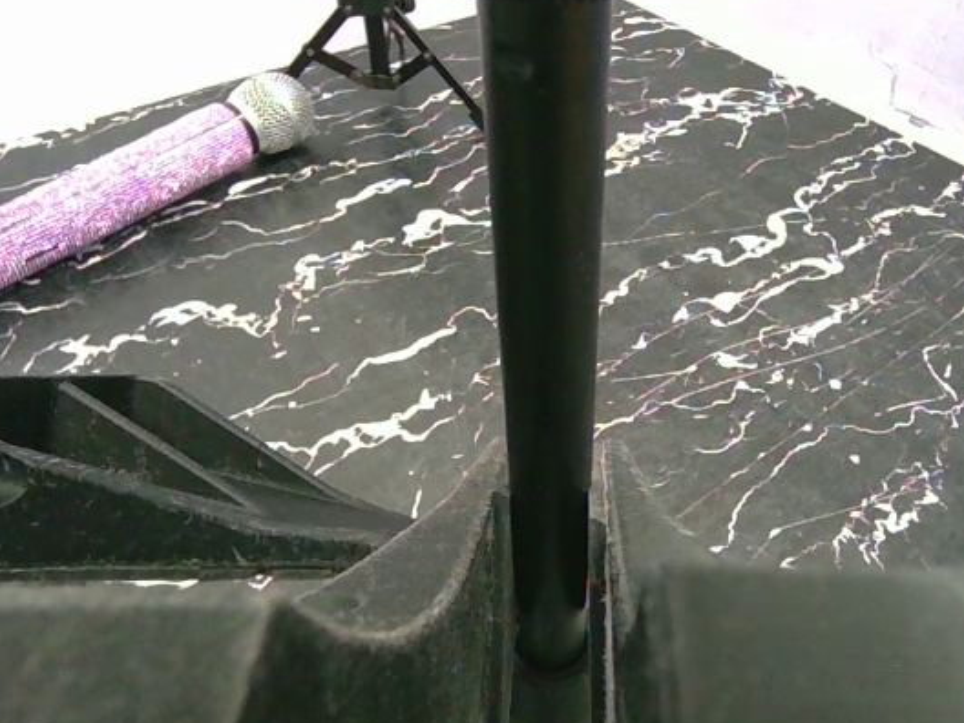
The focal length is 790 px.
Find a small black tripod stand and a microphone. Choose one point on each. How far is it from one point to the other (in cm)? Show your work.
Small black tripod stand: pixel (378, 2), depth: about 54.3 cm
Microphone: pixel (2, 245), depth: about 41.4 cm
Offset across the image: about 24.8 cm
Depth offset = 54.3 - 41.4 = 12.9 cm
Straight-line distance = sqrt(offset across the image^2 + depth offset^2) = sqrt(24.8^2 + 12.9^2) = 28.0 cm
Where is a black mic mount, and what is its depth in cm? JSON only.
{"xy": [530, 619], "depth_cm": 12.0}
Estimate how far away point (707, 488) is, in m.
0.357
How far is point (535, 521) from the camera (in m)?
0.110
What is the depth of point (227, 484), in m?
0.151
